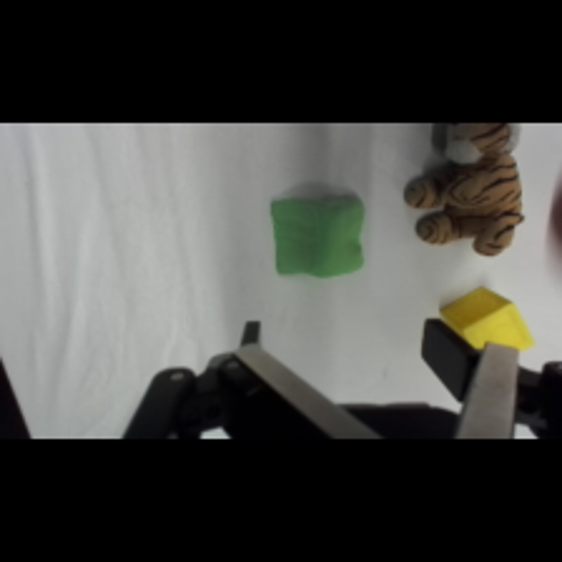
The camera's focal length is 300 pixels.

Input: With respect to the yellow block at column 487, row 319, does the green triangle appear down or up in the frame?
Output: up
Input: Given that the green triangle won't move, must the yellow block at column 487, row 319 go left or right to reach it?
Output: left
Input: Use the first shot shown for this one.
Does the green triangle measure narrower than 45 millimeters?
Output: nope
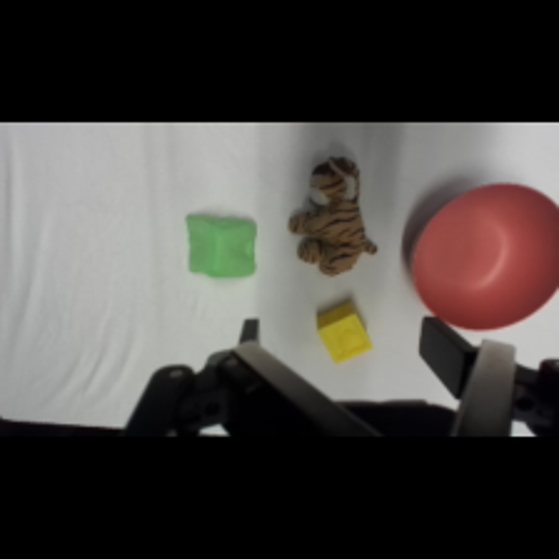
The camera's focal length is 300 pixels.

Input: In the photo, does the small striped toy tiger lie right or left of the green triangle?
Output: right
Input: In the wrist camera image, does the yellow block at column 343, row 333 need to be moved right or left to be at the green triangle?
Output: left
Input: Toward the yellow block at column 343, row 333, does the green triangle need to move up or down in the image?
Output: down
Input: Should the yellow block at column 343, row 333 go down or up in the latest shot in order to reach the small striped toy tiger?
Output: up
